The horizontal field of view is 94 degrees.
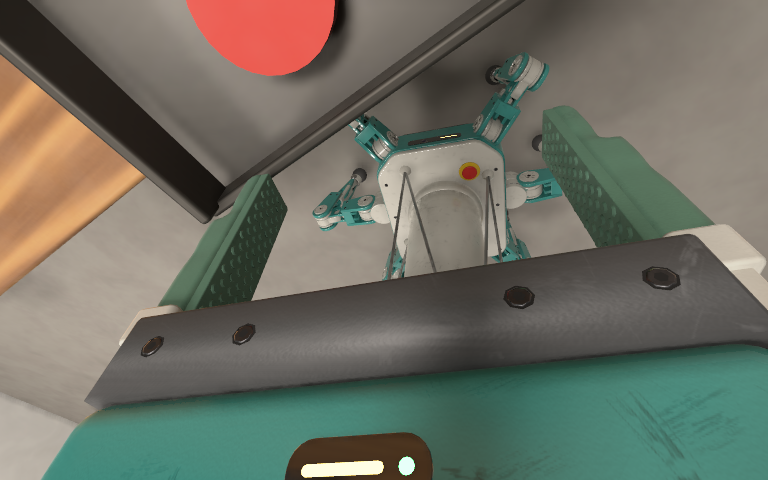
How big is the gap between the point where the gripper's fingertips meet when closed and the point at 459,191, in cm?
70.1

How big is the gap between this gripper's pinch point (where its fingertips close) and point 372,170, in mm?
1045

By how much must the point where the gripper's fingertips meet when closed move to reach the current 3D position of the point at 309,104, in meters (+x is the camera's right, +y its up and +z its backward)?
(-0.041, 0.031, -0.015)

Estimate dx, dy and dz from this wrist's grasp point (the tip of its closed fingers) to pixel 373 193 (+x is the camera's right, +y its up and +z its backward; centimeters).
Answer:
(-4.3, 12.9, -108.6)

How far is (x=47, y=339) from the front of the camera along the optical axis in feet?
7.50

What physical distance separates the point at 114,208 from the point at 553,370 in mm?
1771

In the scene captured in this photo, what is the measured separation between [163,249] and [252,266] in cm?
170.1

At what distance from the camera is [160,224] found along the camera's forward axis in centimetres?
146.2

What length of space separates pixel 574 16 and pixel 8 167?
41.00 inches

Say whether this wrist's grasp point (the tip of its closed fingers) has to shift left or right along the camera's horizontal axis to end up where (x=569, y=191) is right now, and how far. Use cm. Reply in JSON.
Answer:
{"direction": "right", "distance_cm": 5.4}

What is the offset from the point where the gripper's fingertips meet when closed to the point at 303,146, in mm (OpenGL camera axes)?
(-42, 9, -4)

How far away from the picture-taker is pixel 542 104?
97.4cm

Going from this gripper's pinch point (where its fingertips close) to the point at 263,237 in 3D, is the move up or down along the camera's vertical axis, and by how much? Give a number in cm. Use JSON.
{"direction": "down", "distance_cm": 3.0}

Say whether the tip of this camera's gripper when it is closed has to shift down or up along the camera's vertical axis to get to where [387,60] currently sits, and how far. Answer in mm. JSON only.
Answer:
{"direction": "up", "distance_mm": 46}

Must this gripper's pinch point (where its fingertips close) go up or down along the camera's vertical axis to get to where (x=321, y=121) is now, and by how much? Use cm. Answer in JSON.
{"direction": "up", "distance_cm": 2.0}

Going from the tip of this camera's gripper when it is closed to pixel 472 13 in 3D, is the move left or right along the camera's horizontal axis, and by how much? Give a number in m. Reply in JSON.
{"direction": "right", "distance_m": 0.026}

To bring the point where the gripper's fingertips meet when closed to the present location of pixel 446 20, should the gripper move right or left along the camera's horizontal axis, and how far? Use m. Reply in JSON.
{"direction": "right", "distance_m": 0.018}

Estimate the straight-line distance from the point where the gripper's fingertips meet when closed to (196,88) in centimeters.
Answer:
9.8

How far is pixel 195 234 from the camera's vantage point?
1.48 meters

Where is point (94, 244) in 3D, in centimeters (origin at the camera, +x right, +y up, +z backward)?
(-128.8, -2.0, -159.7)
